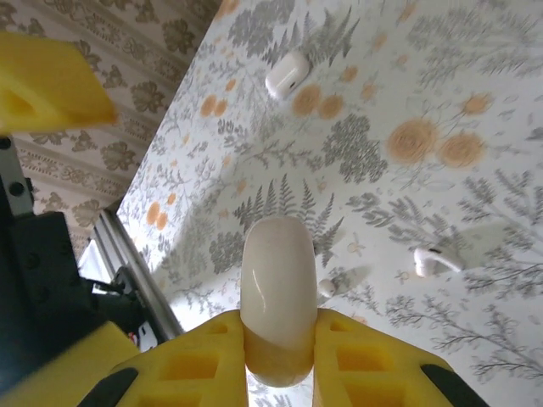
[request] How much is the distance from the surface at (433, 138) to the surface at (407, 64)?
[reply] 8.6 centimeters
[request] Of the surface at (11, 174) and the surface at (407, 100), which one is farther from the camera?
[reply] the surface at (407, 100)
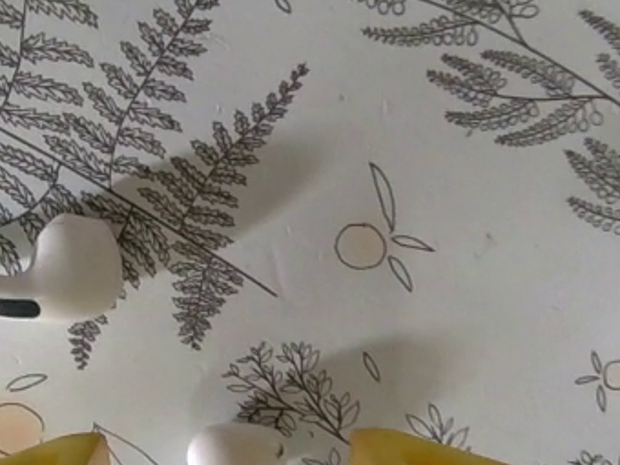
[request] How much is the distance from the surface at (613, 411) to the surface at (411, 334)?
[reply] 4.0 centimeters
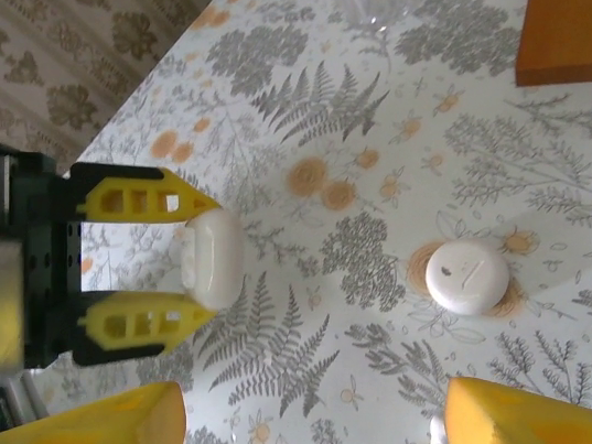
[request] How much is the distance from the surface at (562, 298) to the surface at (239, 394)?
[reply] 22.7 centimeters
